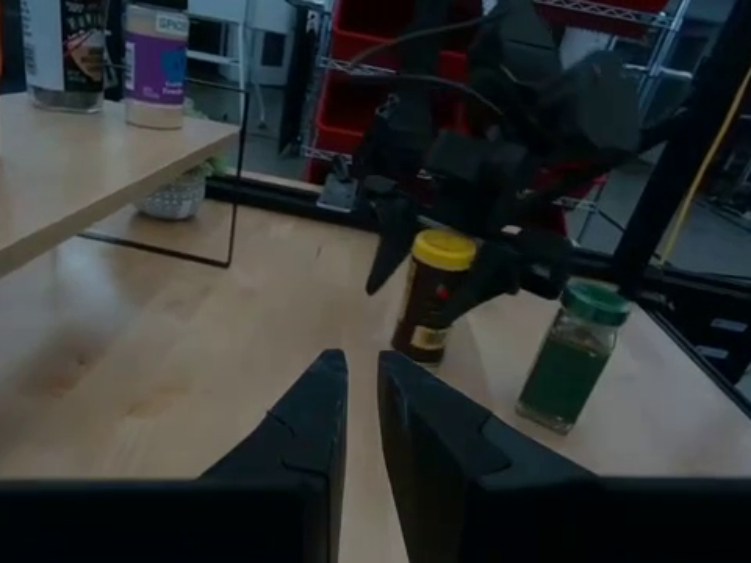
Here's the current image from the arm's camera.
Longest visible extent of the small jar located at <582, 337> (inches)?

4.4 in

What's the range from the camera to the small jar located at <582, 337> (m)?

0.352 m

